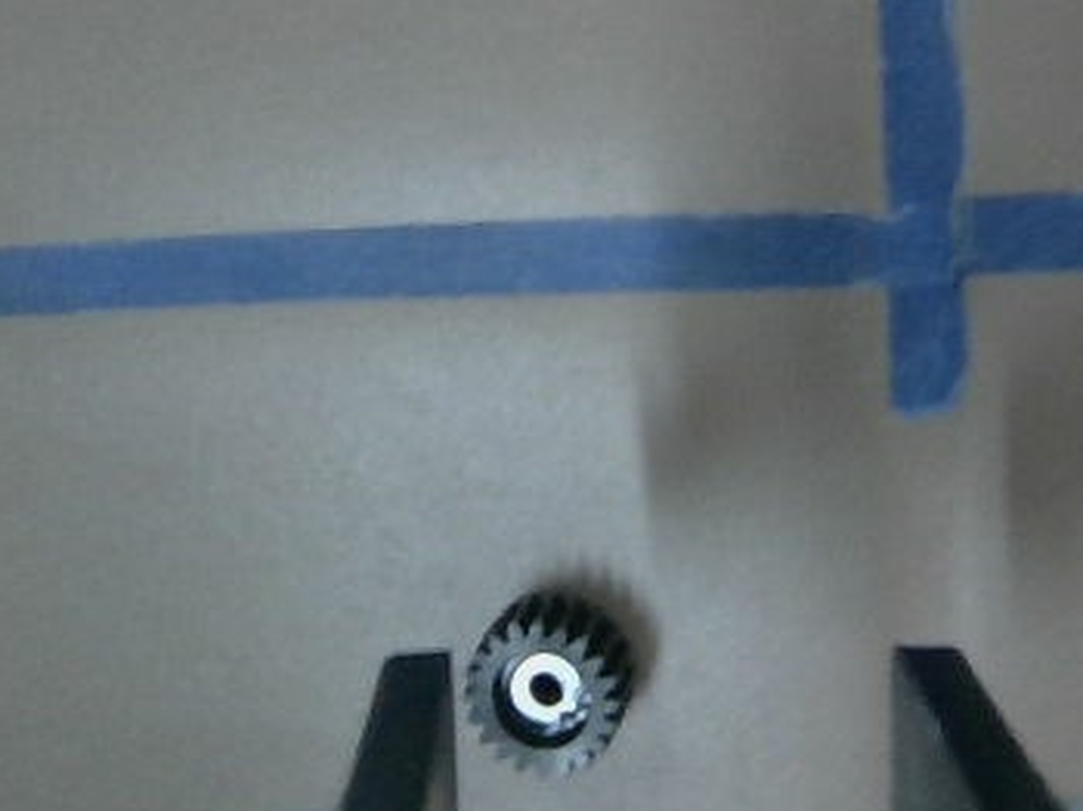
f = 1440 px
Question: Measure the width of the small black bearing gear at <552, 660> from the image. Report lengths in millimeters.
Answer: 22 mm

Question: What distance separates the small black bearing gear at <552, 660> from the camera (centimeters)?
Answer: 19 cm

